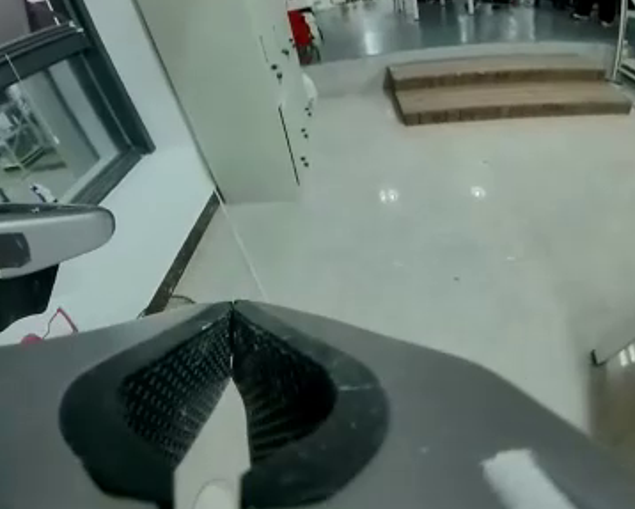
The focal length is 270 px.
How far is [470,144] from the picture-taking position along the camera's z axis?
129.5 centimetres

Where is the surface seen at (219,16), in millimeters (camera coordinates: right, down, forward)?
(-281, -760, 591)

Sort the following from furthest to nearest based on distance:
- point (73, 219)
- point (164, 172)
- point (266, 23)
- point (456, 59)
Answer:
1. point (456, 59)
2. point (164, 172)
3. point (266, 23)
4. point (73, 219)

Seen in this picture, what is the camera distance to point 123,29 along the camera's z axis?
578mm

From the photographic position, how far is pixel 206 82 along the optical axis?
0.782 metres

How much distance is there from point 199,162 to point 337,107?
47.57 inches

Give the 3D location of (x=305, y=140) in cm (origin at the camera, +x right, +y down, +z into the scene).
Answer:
(-4.2, -58.5, 131.7)

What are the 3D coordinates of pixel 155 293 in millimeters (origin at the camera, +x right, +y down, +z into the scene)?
(-584, 177, 894)

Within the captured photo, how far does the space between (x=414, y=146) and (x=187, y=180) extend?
46.14 inches

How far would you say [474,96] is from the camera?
1.404 metres

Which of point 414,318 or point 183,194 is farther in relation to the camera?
point 183,194

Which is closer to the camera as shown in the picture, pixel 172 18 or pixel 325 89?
pixel 172 18

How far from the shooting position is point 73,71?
65.4cm

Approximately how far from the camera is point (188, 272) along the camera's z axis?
41.41 inches

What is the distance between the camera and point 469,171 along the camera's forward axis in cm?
119.0

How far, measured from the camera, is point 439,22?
2.016 metres

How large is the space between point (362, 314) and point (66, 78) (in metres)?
1.542

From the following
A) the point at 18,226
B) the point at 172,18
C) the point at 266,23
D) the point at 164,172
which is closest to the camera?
the point at 18,226

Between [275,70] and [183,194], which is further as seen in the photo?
[183,194]

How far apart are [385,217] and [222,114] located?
0.784m

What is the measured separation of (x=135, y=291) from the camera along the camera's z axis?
0.803 m

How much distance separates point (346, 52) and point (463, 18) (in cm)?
149.8

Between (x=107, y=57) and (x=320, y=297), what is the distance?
1.289 metres
